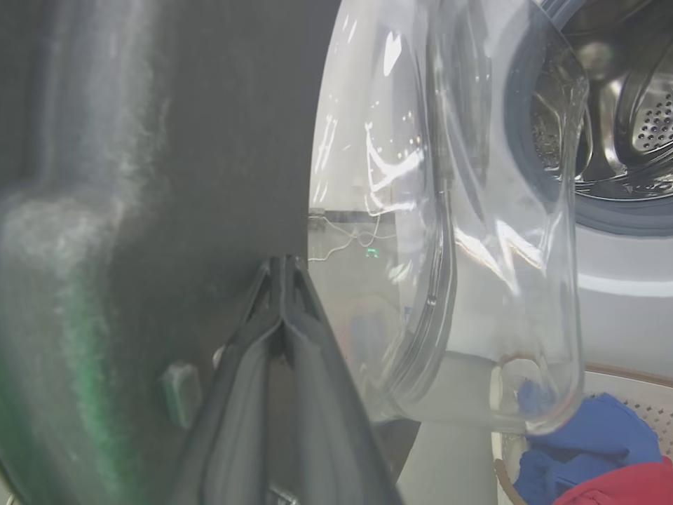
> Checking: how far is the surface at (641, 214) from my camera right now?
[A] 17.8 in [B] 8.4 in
[A] 17.8 in
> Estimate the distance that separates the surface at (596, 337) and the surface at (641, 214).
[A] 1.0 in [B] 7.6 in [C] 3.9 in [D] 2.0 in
[B] 7.6 in
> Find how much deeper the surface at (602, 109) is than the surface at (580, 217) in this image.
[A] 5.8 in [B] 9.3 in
[B] 9.3 in
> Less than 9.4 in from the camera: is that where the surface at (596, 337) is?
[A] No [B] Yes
[A] No
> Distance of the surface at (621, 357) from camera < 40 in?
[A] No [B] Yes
[B] Yes
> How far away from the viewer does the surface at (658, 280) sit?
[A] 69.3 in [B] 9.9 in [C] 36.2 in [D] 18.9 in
[D] 18.9 in
